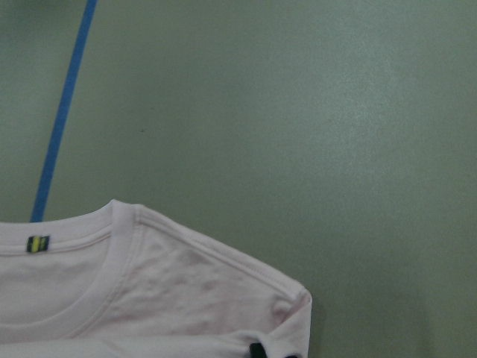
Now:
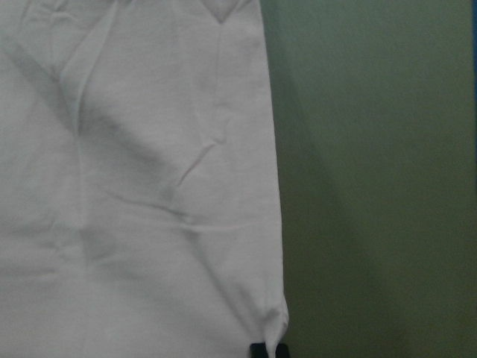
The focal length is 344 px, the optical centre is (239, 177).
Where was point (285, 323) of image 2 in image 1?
out of view
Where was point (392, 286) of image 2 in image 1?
out of view
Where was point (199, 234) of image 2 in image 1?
out of view
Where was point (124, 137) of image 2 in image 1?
out of view
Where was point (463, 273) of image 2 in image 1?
out of view
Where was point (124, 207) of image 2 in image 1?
out of view
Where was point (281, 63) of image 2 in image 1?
out of view
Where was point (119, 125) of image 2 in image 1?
out of view
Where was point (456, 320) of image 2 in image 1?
out of view
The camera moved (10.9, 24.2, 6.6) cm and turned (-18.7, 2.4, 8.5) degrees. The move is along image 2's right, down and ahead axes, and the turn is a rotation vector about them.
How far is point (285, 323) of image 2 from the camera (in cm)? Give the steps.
Match in image 1: out of view, so can't triangulate
Depth by eye: about 17.0 cm
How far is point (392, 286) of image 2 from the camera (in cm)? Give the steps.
Match in image 1: out of view, so can't triangulate
Depth by eye: about 18.4 cm
